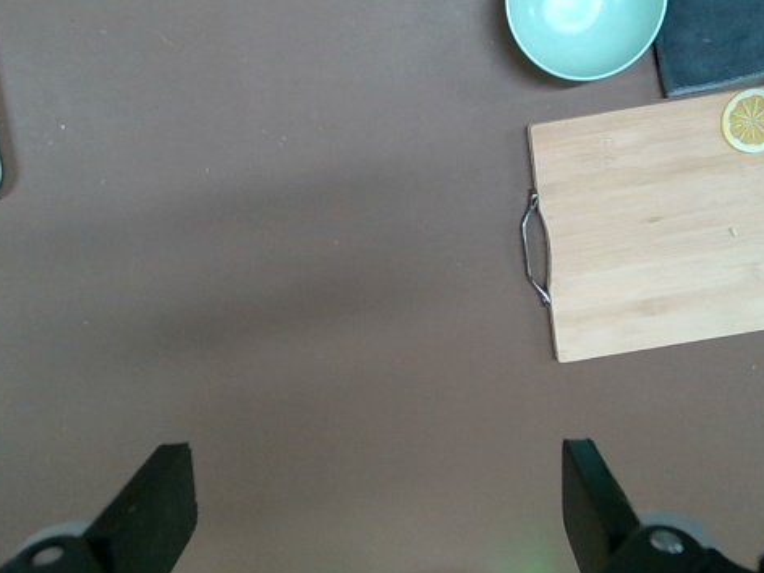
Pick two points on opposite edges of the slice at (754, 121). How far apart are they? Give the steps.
Real size ≈ 5.6 cm
Edges: (754, 89), (754, 151)
Apparent size = 151 − 89 = 62 px
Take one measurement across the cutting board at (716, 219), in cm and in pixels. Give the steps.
Real size ≈ 23.5 cm
Edges: (699, 97), (732, 334)
Apparent size = √((732 − 699)² + (334 − 97)²) = 239 px
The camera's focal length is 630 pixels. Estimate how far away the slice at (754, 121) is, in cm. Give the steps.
Distance from the camera = focal length × real size / apparent size = 630 × 5.6 / 62 = 56.9 cm
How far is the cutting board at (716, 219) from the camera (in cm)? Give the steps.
Distance from the camera = focal length × real size / apparent size = 630 × 23.5 / 239 = 61.9 cm
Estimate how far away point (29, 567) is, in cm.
10.0
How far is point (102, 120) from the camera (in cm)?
56.6
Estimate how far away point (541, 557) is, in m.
0.669
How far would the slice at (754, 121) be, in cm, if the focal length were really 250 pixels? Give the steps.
Distance from the camera = focal length × real size / apparent size = 250 × 5.6 / 62 = 22.6 cm
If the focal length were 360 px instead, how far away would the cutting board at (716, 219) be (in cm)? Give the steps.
Distance from the camera = focal length × real size / apparent size = 360 × 23.5 / 239 = 35.4 cm
